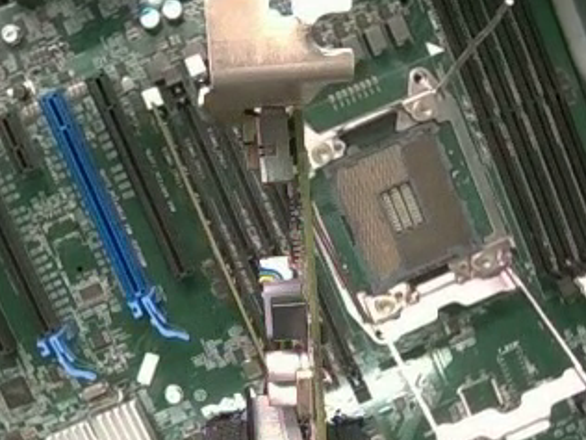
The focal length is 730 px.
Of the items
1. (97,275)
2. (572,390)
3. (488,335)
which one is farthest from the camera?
(488,335)

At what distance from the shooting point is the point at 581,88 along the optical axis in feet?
1.056

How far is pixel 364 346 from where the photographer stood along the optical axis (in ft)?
1.039

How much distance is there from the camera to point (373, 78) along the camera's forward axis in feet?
1.011

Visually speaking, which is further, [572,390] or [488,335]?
[488,335]

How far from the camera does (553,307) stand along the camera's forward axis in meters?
0.326

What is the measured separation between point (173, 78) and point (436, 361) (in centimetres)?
16.4

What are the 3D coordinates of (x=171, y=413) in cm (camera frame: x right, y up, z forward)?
(-5.2, -8.3, 31.0)

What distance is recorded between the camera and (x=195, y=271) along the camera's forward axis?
306 millimetres

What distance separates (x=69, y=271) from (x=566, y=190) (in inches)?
8.41

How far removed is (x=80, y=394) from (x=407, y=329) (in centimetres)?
14.1

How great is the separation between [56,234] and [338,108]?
0.129 metres

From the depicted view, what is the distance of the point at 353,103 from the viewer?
0.308 m

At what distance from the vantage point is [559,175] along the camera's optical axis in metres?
0.318

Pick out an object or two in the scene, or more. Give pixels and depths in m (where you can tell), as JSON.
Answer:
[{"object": "CPU socket", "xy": [403, 205], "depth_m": 0.312}, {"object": "gpu", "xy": [277, 56]}]

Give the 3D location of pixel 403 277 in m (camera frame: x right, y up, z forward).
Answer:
(0.046, -0.024, 0.314)

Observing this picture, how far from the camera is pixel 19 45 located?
29.2 cm

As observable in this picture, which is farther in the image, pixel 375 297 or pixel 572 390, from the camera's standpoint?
pixel 375 297
